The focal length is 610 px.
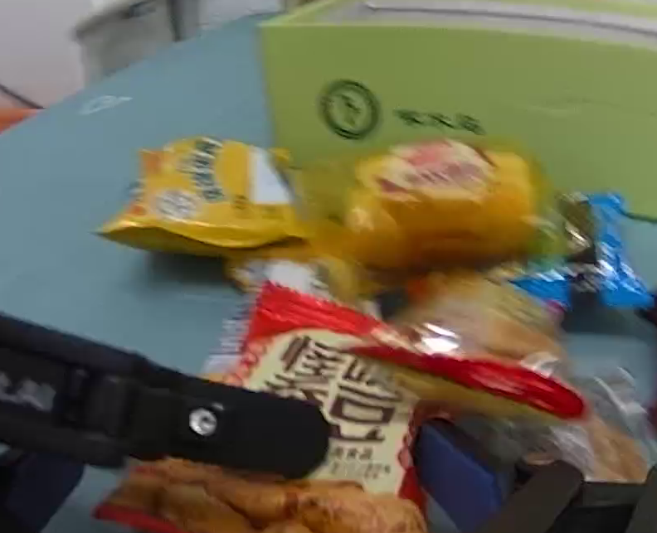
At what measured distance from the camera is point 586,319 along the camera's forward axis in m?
0.238

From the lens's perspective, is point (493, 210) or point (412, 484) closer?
point (412, 484)

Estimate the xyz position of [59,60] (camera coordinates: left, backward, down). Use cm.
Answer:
(36.0, -75.4, -28.5)

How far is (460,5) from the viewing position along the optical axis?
0.431 meters

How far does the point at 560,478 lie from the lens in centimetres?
8.7

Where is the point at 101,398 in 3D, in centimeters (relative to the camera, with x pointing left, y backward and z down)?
(3.0, -7.8, 1.8)

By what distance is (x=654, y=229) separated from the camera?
0.294 m

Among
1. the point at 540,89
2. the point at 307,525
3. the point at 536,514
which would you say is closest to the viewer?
the point at 536,514

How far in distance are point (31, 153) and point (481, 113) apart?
35.0 centimetres

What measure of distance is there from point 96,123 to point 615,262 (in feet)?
1.409

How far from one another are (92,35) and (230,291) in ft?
2.074

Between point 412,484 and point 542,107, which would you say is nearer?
point 412,484

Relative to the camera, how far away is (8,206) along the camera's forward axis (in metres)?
0.370

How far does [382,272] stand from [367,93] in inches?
5.48

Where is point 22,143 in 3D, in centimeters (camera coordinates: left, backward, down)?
(26.1, -48.0, -10.8)

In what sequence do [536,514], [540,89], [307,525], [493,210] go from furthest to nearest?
[540,89], [493,210], [307,525], [536,514]

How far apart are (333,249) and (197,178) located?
0.082 m

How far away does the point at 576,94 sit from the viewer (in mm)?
292

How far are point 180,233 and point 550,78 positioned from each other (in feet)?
0.651

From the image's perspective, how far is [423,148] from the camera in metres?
0.233

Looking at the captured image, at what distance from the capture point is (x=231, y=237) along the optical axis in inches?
10.27

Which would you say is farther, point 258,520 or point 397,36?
point 397,36

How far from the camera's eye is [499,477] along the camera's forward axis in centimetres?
9.9
